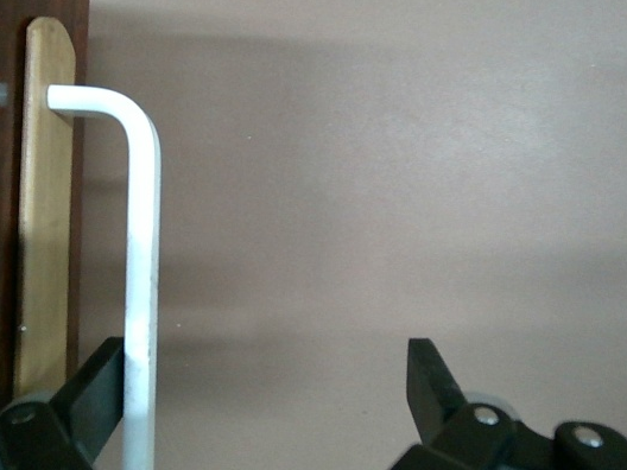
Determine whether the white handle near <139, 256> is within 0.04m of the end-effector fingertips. no
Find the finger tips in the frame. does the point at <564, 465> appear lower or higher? lower
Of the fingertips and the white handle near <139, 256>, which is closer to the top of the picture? the white handle near <139, 256>
